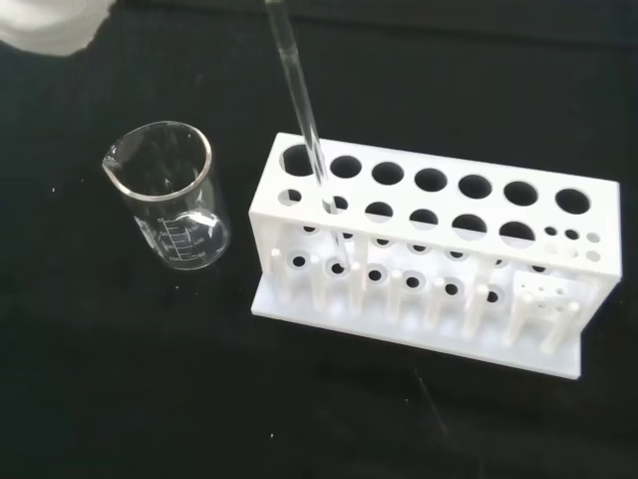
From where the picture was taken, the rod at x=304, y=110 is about 32 cm away.
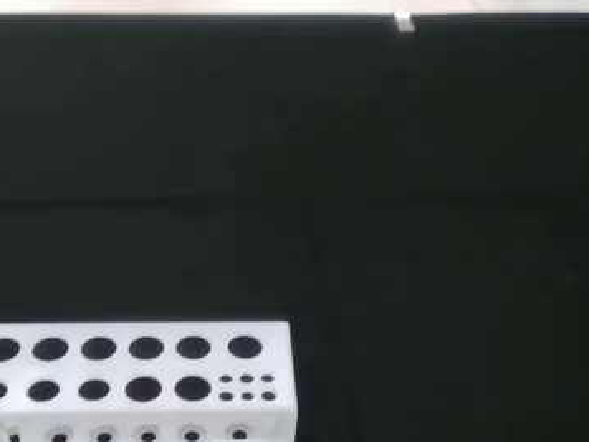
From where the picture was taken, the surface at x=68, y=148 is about 92 cm away.
